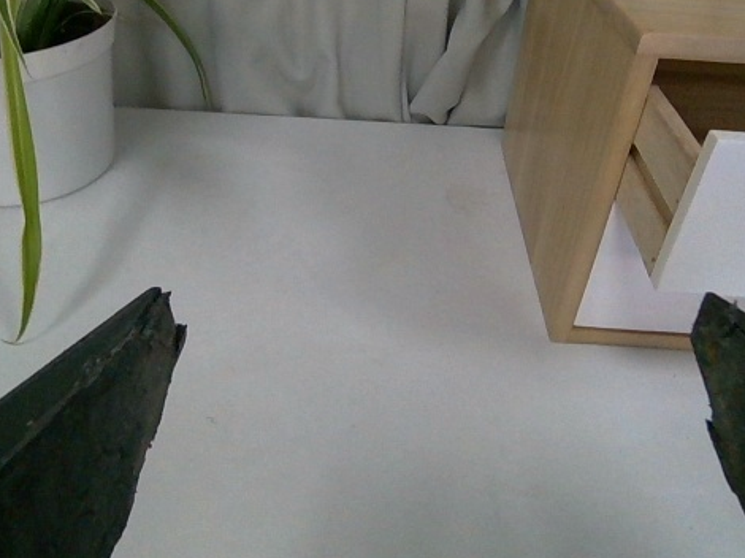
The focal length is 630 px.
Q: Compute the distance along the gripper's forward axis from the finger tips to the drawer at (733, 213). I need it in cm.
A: 14 cm
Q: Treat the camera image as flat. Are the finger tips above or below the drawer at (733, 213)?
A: below
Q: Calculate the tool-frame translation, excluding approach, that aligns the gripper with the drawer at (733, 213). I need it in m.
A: right 0.14 m; down 0.06 m
